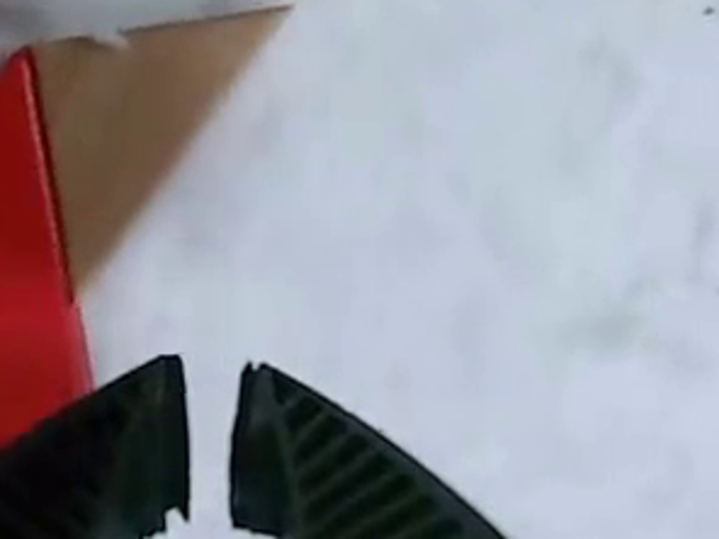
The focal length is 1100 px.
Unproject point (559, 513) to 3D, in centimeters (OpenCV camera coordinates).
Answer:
(2.9, 3.6, 17.0)

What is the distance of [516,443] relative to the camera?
16.6cm

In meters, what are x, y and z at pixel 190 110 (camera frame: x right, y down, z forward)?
(-0.022, -0.021, 0.141)

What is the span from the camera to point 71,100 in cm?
13.7

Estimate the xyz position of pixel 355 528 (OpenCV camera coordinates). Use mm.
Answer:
(0, 24, 103)

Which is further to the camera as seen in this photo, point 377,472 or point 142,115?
point 142,115

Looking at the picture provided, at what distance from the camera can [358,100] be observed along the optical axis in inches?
5.93

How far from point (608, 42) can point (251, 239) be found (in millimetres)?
55

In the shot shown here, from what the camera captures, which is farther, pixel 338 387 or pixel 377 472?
pixel 338 387

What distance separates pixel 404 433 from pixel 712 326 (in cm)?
4.6

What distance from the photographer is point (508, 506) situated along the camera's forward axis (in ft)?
0.552

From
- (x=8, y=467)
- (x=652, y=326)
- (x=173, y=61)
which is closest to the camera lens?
(x=8, y=467)

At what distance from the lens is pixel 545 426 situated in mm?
166

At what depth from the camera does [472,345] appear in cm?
16.1

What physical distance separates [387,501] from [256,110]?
0.062 metres

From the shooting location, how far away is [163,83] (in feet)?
0.456

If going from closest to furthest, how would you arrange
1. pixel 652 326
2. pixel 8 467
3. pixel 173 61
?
pixel 8 467, pixel 173 61, pixel 652 326

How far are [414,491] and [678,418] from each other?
7.3 cm

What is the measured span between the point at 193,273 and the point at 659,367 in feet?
0.225

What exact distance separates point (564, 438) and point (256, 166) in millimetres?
60

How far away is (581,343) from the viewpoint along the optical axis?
164 millimetres

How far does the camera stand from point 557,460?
6.60 inches

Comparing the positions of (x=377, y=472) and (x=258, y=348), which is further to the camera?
(x=258, y=348)
